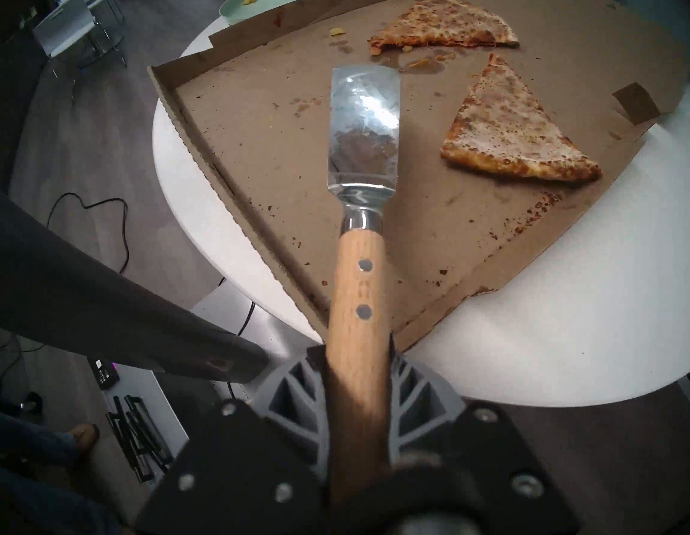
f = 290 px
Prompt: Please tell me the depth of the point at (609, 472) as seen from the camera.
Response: 66.8 cm

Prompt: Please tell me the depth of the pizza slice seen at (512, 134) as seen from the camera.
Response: 23.7 cm

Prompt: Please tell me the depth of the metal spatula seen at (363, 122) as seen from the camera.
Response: 18.0 cm

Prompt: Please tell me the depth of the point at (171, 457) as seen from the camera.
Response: 51.8 cm

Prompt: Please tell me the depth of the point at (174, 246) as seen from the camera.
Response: 117.7 cm

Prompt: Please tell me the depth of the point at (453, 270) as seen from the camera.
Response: 20.6 cm

